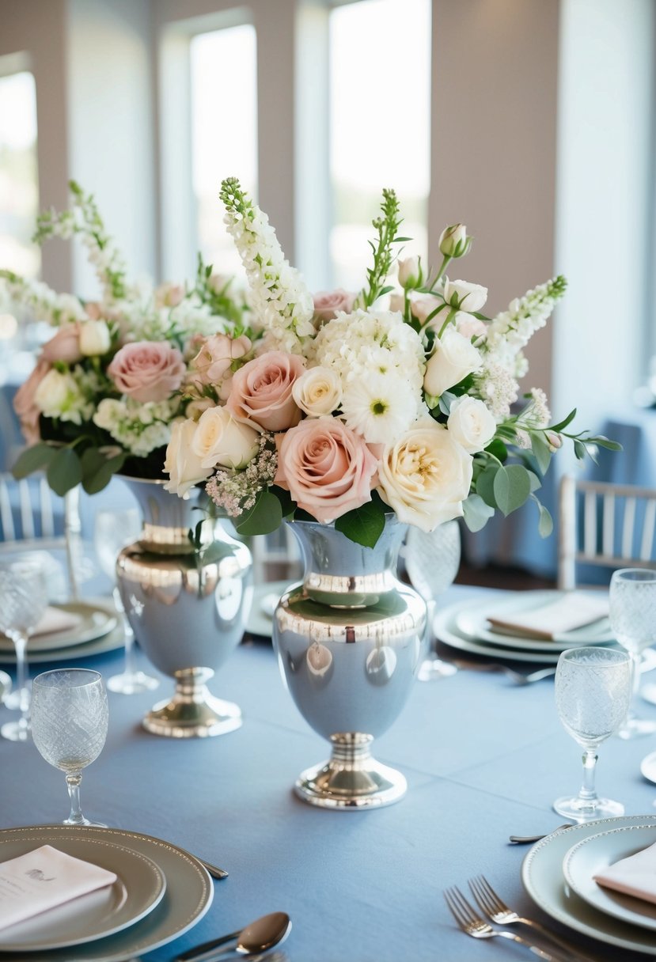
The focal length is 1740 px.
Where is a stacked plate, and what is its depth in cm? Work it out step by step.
Pixel: (514, 645)
Opposite edges: (434, 622), (612, 635)
Size in pixels = √((612 - 434)² + (635 - 622)²) = 178 px
Actual size ≈ 20.5 cm
Depth = focal length · actual size / size in pixels = 1740 · 20.5 / 178 = 200.4 cm
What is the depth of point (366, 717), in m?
1.61
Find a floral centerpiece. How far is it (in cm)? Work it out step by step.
Pixel: (369, 393)
Opposite edges: (183, 390), (615, 444)
Size in pixels = √((615 - 183)² + (444 - 390)²) = 435 px
Actual size ≈ 38.4 cm
Depth = focal length · actual size / size in pixels = 1740 · 38.4 / 435 = 153.6 cm
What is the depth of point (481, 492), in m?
1.60
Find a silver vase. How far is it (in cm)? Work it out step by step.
Pixel: (348, 659)
Opposite edges: (339, 532), (351, 806)
Size in pixels = √((351 - 339)² + (806 - 532)²) = 274 px
Actual size ≈ 25.3 cm
Depth = focal length · actual size / size in pixels = 1740 · 25.3 / 274 = 160.7 cm
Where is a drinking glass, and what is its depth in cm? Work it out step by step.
Pixel: (107, 560)
Opposite edges: (112, 512), (132, 693)
Size in pixels = √((132 - 112)² + (693 - 512)²) = 182 px
Actual size ≈ 21.0 cm
Depth = focal length · actual size / size in pixels = 1740 · 21.0 / 182 = 200.8 cm
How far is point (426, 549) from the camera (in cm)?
193.7
